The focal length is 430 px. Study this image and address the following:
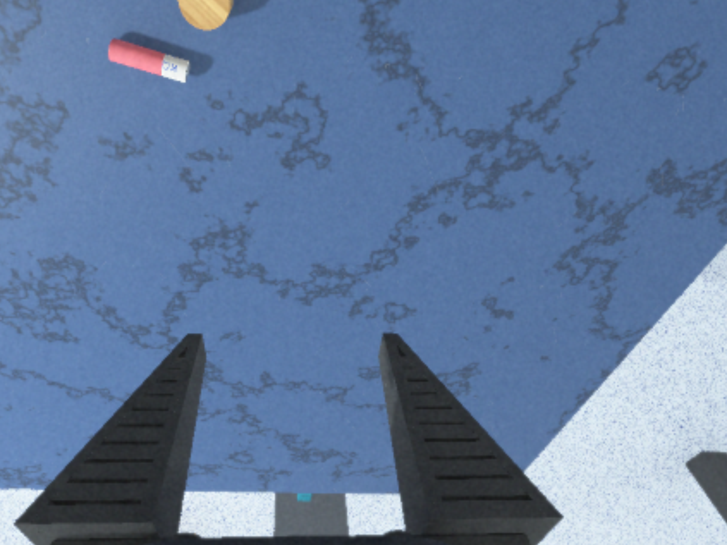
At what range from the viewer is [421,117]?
323mm

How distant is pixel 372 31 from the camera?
0.27 m

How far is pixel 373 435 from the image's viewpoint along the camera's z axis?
0.65 meters

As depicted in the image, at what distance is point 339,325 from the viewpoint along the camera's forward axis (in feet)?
1.56

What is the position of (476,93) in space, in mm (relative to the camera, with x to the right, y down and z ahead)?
(82, -132, 317)

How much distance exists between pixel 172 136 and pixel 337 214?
151mm

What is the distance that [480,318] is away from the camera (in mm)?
497

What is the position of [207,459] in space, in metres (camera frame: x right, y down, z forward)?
(-0.241, 0.283, 0.655)

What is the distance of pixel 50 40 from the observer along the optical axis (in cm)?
24.3

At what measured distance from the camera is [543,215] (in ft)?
1.33

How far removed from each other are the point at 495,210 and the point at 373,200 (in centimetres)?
11.0

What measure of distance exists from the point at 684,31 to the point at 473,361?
0.37m

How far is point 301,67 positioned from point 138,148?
0.14m

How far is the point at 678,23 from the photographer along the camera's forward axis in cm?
30.5

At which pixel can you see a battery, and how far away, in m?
[148, 61], 0.250 m
